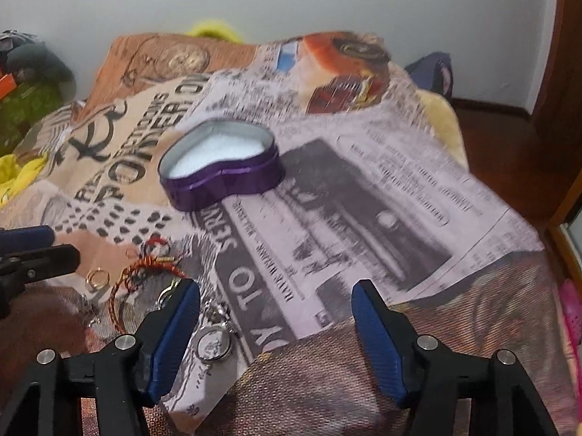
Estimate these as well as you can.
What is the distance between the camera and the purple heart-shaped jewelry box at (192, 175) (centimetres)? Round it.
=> Around 21 centimetres.
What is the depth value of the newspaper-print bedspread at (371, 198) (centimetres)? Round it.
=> It's roughly 20 centimetres from the lens.
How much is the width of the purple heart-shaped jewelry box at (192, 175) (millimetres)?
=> Close to 96 millimetres.
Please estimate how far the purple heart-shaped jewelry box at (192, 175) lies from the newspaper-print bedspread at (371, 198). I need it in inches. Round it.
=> Estimated: 5 inches.
